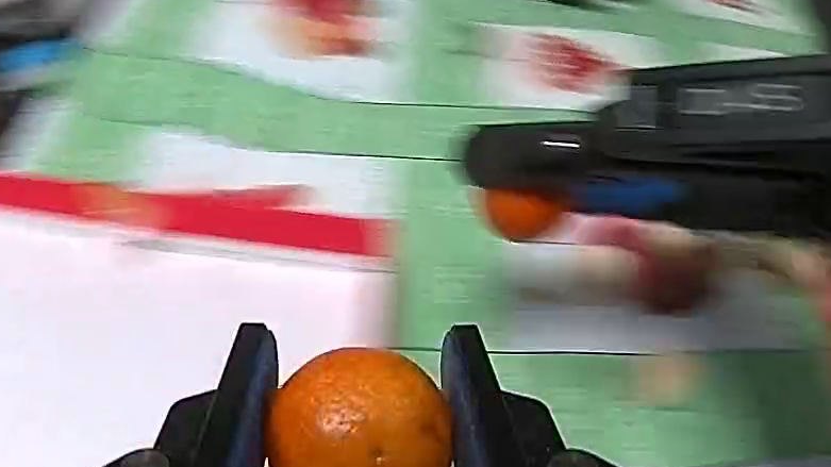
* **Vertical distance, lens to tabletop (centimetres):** 21.6
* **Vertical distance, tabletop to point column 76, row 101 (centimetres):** 2.2
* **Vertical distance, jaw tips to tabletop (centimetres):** 10.9
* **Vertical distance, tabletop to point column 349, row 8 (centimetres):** 2.2
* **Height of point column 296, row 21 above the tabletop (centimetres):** 2.4
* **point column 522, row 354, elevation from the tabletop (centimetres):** 0.0
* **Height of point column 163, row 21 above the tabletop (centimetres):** 3.5
